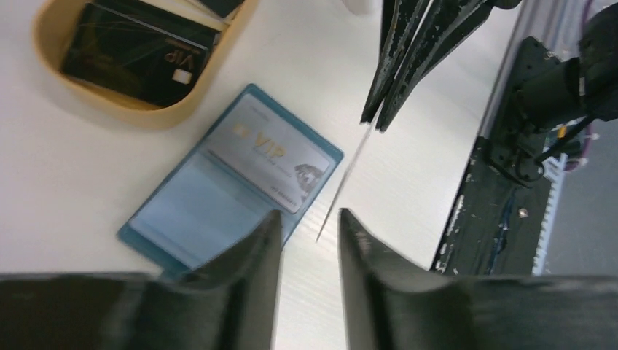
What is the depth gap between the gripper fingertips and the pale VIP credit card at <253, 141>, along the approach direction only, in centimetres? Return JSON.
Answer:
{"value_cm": 10.1}
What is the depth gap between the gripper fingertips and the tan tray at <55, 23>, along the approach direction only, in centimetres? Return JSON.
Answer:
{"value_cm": 12.4}
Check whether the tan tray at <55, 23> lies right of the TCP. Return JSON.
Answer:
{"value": false}
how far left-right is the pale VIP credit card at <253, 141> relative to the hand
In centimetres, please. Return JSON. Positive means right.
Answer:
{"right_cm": -4.5}
